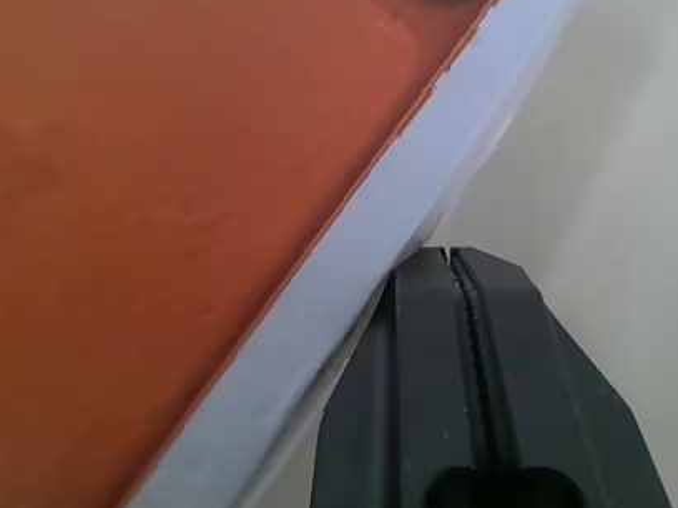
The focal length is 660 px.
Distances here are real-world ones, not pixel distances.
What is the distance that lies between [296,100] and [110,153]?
0.026 m

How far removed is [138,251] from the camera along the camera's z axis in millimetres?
83

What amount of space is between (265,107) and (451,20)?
32mm

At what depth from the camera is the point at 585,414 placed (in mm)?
62

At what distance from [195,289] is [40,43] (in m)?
0.043

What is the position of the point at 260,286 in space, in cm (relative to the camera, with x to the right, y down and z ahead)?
(-1.0, 0.4, 8.2)

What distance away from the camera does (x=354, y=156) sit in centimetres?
8.9

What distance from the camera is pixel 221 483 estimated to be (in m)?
0.072

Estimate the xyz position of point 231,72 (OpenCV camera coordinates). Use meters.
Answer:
(-0.015, -0.026, 0.093)

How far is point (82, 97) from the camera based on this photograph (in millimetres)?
91

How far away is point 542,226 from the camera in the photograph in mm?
140

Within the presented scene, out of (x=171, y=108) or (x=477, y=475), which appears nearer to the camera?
(x=477, y=475)

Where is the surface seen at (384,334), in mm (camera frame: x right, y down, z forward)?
(5, 9, 74)

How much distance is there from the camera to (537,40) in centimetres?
9.8

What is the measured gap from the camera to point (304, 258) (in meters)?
0.084

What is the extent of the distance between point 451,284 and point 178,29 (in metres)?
0.054

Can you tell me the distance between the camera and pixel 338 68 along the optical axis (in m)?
0.094

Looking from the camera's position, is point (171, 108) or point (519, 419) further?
point (171, 108)

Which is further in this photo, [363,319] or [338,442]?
[363,319]

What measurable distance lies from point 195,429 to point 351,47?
0.057 m

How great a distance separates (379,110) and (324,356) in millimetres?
35
